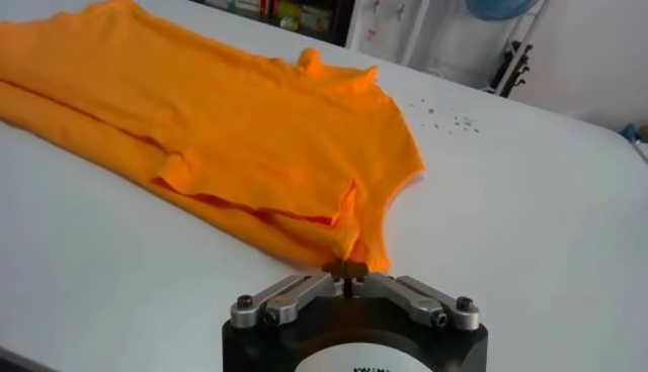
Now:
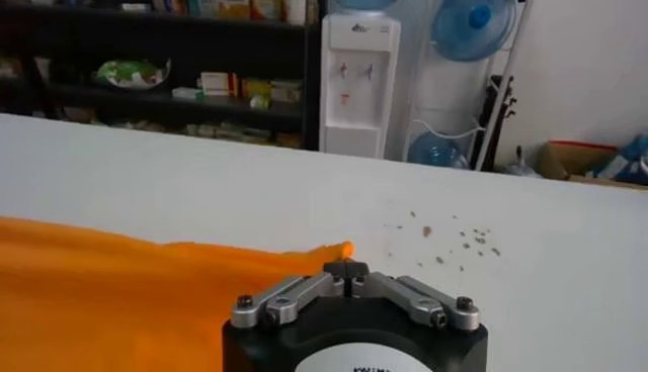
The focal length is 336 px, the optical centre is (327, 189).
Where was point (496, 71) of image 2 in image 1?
[517, 37]
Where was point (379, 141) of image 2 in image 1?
hidden
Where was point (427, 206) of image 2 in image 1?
[434, 99]
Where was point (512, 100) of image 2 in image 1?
[525, 68]
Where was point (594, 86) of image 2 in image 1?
[605, 70]
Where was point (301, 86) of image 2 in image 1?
[331, 16]
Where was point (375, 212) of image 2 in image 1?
[395, 94]
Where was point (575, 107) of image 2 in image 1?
[581, 88]
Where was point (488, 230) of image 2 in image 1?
[474, 120]
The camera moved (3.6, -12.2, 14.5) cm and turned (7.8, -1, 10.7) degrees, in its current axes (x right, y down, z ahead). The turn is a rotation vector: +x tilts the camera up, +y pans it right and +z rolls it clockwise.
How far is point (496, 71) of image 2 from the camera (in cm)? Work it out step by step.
Match in image 1: (517, 37)
Lens distortion: small
Corrected for the turn = (517, 37) rotated by (-7.8, 1, -10.7) degrees = (488, 57)
Shift in y = 57 - 71 = -14 px
Pixels from centre = 57 - 189 = -132 px
Depth = (focal length * move down - pixels from centre * move ahead) / shift = (336 * (-12.2) - (-132) * 14.5) / (-14) = (-4099.2 - (-1914)) / (-14) = -2185.2 / (-14) = 156.1 cm
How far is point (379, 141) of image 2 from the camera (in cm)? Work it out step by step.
Match in image 1: hidden, so can't triangulate
Depth ~ 146.7 cm
